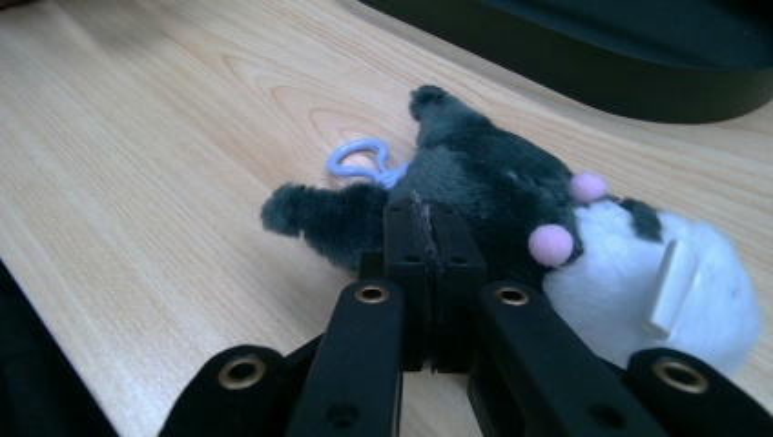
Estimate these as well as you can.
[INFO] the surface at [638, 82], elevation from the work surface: 0.8 in
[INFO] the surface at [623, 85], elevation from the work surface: 0.6 in
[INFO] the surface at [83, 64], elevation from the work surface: 0.0 in
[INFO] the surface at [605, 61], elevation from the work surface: 1.0 in
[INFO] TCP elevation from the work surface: 1.4 in
